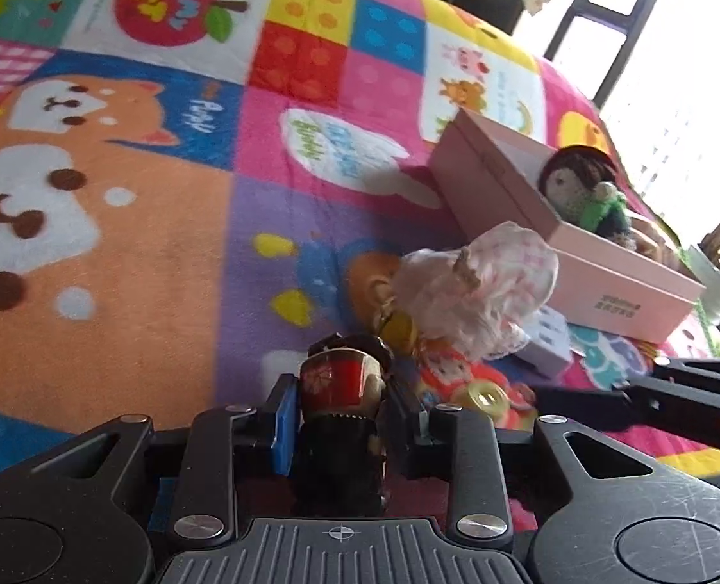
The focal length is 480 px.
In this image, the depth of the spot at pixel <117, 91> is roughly 32.0 cm.
